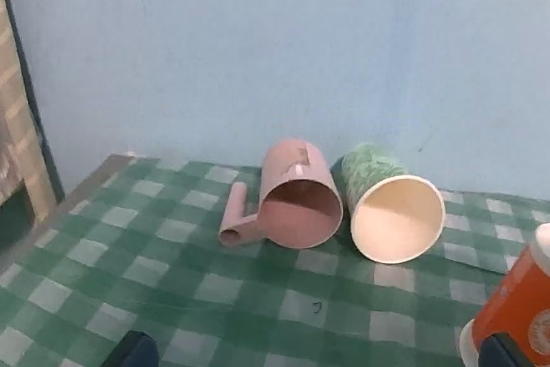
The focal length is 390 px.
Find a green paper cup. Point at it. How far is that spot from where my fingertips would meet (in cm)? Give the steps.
Where the fingertips would meet: pixel (314, 320), depth: about 13.1 cm
Green paper cup: pixel (398, 212), depth: about 37.7 cm
Ahead = object depth - fingertip depth = 37.7 - 13.1 = 24.6 cm
Right of the fingertips: about 8.1 cm
Down from the fingertips: about -4.2 cm
Straight-line distance = sqrt(ahead^2 + right^2 + down^2) = sqrt(24.6^2 + 8.1^2 + (-4.2)^2) = 26.2 cm
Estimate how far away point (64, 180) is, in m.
0.525
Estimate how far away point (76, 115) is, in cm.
46.1
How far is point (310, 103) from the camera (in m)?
0.437
